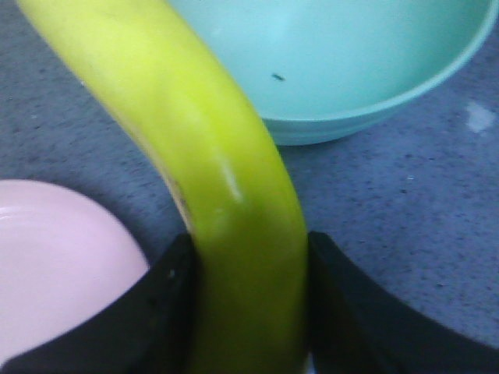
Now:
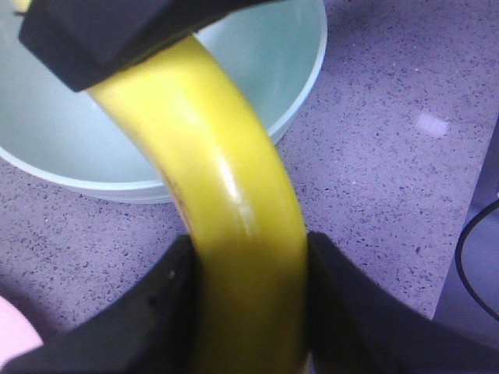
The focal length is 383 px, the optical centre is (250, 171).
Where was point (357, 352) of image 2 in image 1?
on the gripper
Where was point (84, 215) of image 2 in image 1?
hidden
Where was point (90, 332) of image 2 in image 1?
on the gripper
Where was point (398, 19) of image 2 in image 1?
out of view
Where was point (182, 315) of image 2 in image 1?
on the gripper
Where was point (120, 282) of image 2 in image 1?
hidden
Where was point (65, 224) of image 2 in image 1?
hidden
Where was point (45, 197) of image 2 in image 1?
hidden
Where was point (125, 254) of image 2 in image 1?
hidden
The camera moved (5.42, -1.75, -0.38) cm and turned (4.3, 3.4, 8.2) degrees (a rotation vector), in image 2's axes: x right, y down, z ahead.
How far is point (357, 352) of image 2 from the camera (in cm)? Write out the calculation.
Same point in image 1: it moves with the camera, so can't triangulate
Depth by eye: about 6.5 cm
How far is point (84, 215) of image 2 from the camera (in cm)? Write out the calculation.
Same point in image 1: hidden, so can't triangulate
Depth by eye: about 26.3 cm
